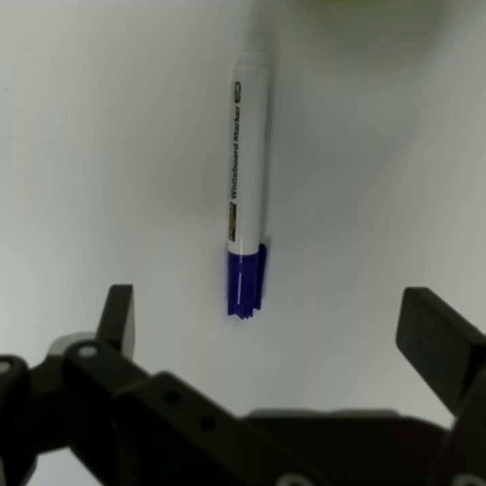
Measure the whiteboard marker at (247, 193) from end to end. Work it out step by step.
True size: about 14.0 cm
Edges: (246, 318), (250, 32)
Size in pixels = sqrt((250 - 246)^2 + (318 - 32)^2) = 286 px
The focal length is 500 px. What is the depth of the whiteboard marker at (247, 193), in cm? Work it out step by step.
Distance from the camera = focal length * true size / size in pixels = 500 * 14.0 / 286 = 24.5 cm
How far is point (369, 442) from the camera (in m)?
0.089
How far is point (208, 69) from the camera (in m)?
0.227
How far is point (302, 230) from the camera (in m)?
0.260
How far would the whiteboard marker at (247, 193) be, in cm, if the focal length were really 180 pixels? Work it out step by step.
Distance from the camera = focal length * true size / size in pixels = 180 * 14.0 / 286 = 8.8 cm
